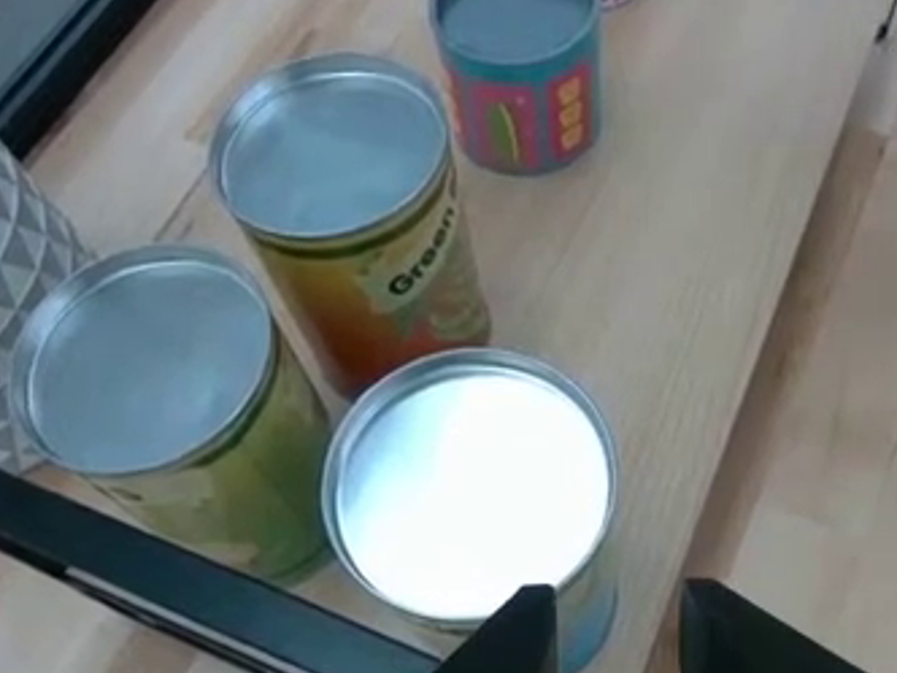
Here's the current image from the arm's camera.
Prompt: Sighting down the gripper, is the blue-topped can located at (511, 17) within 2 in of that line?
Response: No.

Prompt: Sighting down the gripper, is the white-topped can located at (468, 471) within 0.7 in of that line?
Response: No.

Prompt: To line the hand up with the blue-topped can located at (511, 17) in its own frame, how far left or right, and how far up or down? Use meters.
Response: Left 0.020 m, up 0.104 m.

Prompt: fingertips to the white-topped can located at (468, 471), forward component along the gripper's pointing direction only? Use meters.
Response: 0.099 m.

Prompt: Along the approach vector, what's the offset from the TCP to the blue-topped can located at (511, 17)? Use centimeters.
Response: 27.3 cm.

